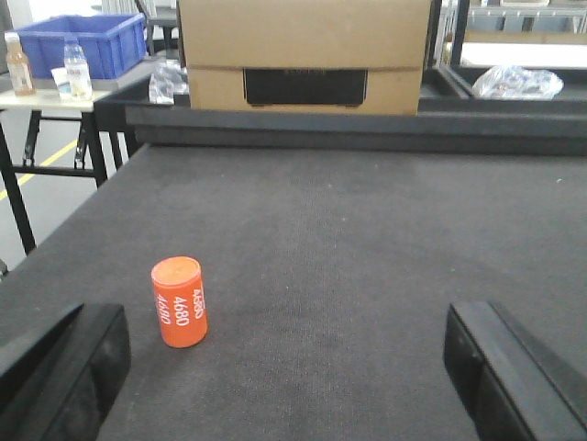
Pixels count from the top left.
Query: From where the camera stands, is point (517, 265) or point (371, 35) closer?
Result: Point (517, 265) is closer to the camera.
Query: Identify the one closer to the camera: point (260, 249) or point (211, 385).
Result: Point (211, 385).
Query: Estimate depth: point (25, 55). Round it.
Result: It's about 58in away.
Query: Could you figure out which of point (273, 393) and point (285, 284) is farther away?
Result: Point (285, 284), it's more distant.
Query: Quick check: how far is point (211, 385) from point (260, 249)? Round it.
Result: Roughly 9in in a straight line.
